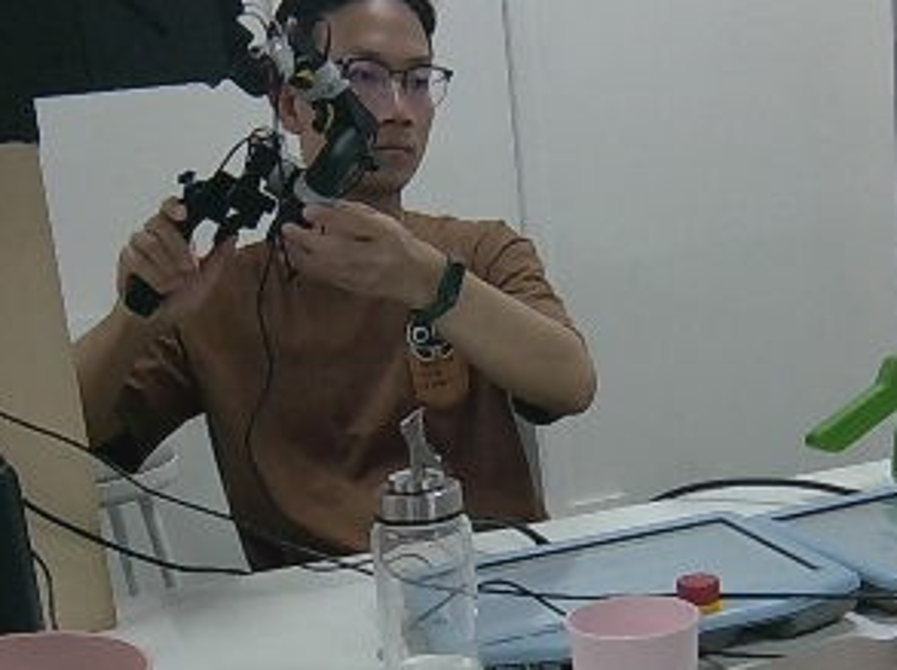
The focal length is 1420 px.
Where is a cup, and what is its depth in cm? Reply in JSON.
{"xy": [635, 647], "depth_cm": 77.4}
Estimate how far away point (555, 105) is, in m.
2.554
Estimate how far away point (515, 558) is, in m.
1.123
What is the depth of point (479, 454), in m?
1.579
